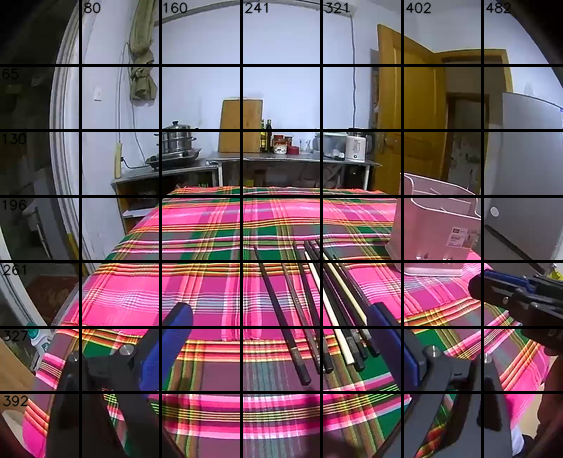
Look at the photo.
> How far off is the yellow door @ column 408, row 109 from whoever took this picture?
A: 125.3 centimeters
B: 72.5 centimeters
A: 125.3 centimeters
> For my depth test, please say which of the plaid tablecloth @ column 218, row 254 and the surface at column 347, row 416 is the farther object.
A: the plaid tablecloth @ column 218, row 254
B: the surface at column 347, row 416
A: the plaid tablecloth @ column 218, row 254
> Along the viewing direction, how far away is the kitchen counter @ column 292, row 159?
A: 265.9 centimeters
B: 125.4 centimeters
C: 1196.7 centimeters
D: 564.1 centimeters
B: 125.4 centimeters
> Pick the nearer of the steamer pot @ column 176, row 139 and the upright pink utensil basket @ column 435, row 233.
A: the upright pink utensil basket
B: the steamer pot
A: the upright pink utensil basket
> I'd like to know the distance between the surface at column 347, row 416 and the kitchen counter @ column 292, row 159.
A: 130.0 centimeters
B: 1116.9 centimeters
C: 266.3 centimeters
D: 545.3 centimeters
A: 130.0 centimeters
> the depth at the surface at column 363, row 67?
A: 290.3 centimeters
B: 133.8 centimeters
B: 133.8 centimeters
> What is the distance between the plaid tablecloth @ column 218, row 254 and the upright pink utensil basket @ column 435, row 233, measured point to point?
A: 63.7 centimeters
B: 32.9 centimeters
B: 32.9 centimeters
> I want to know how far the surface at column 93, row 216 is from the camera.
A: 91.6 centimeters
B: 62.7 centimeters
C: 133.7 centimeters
A: 91.6 centimeters
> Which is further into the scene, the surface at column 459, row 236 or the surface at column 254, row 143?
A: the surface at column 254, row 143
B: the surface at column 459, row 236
A: the surface at column 254, row 143
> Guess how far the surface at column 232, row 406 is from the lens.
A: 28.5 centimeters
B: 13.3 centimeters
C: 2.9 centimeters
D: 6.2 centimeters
B: 13.3 centimeters
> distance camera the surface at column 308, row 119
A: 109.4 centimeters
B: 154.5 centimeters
B: 154.5 centimeters
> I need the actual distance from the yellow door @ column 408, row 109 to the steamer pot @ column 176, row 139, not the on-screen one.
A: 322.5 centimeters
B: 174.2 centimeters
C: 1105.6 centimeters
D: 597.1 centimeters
B: 174.2 centimeters
